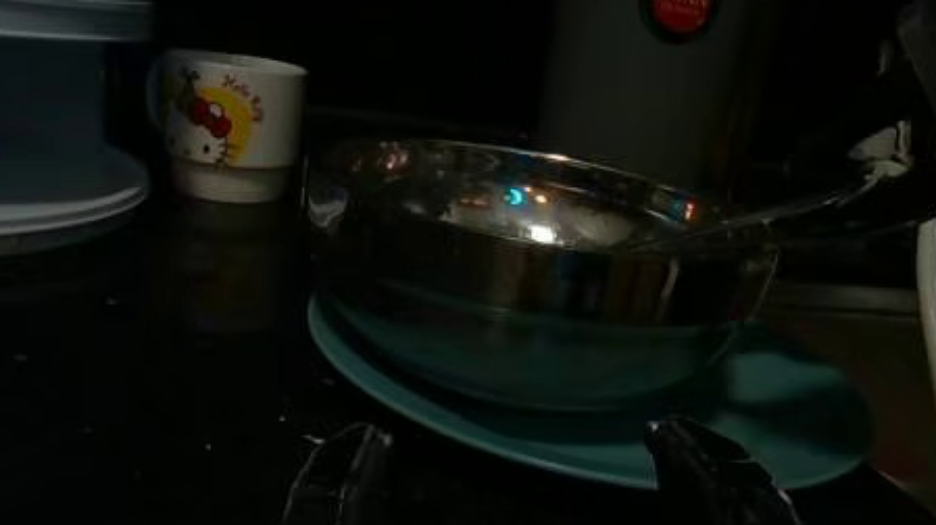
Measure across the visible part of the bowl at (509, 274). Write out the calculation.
Actual span ≈ 14.6 cm
Endpoints: (309, 222), (733, 333)
Span in the image = sqrt((733 - 309)^2 + (333 - 222)^2) = 438 px
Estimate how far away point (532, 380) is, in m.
0.272
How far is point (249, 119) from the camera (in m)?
0.493
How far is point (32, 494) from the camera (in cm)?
22.3
